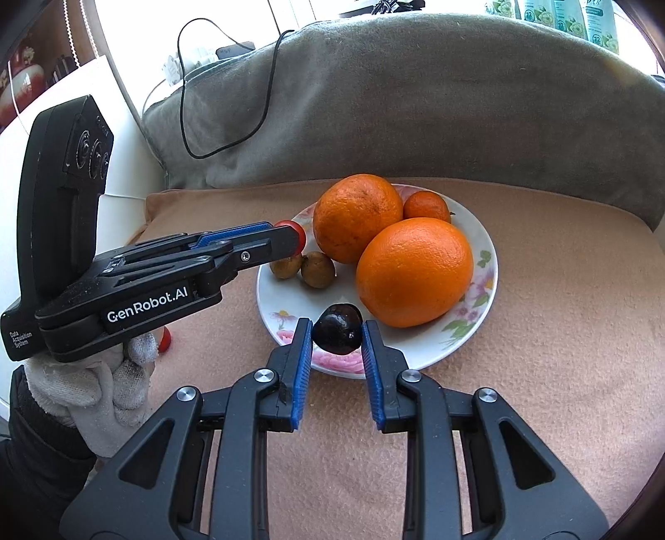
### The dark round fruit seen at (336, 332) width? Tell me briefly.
I'd estimate 2.2 centimetres.

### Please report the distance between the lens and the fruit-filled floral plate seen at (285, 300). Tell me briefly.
18.7 centimetres, roughly.

